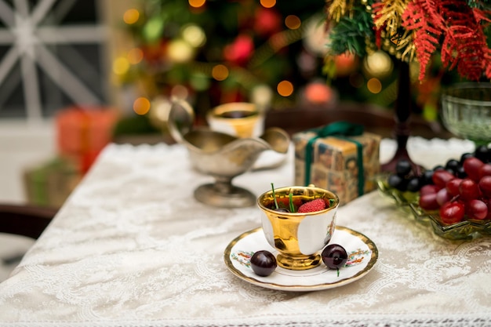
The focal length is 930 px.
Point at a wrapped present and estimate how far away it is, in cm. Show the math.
Pixel: (337, 159)
Endpoints: (295, 151), (380, 167)
Size in pixels = √((380 - 295)² + (167 - 151)²) = 86 px
Real size ≈ 10.3 cm
Distance from the camera = focal length × real size / size in pixels = 930 × 10.3 / 86 = 111.4 cm
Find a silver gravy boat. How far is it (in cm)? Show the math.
Pixel: (222, 155)
Endpoints: (167, 121), (255, 196)
Size in pixels = √((255 - 167)² + (196 - 121)²) = 116 px
Real size ≈ 13.9 cm
Distance from the camera = focal length × real size / size in pixels = 930 × 13.9 / 116 = 111.4 cm
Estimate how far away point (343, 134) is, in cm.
113.4
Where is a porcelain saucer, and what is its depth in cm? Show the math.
Pixel: (302, 277)
Endpoints: (225, 263), (376, 260)
Size in pixels = √((376 - 225)² + (263 - 260)²) = 151 px
Real size ≈ 15.0 cm
Distance from the camera = focal length × real size / size in pixels = 930 × 15.0 / 151 = 92.4 cm
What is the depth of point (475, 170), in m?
1.015
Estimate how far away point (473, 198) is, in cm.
98.7
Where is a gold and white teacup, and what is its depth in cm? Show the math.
Pixel: (298, 226)
Endpoints: (296, 186), (300, 270)
Size in pixels = √((300 - 296)² + (270 - 186)²) = 84 px
Real size ≈ 8.3 cm
Distance from the camera = focal length × real size / size in pixels = 930 × 8.3 / 84 = 91.9 cm
